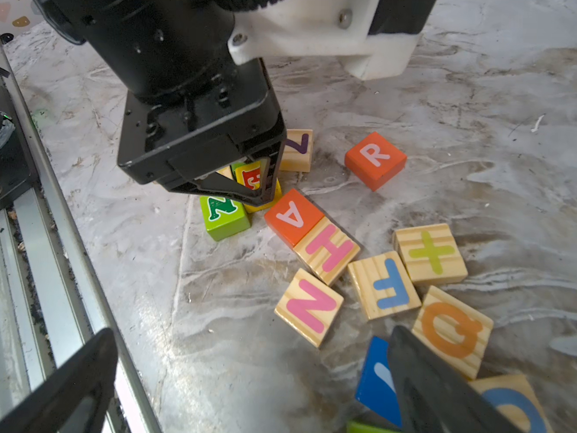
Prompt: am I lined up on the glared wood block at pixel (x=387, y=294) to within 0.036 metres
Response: no

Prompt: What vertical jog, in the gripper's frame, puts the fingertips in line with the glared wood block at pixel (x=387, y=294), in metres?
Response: down 0.039 metres

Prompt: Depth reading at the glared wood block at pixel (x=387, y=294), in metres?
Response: 0.161 metres

